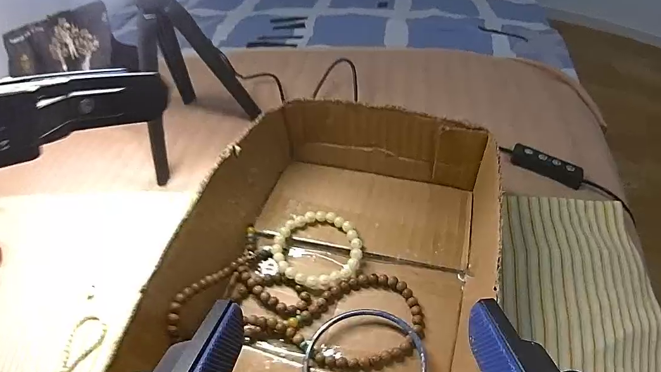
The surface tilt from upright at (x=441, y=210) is 89°.
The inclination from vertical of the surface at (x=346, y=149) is 12°.
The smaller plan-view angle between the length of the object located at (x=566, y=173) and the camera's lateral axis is 35°.
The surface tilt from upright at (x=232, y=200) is 12°.
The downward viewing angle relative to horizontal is 45°.
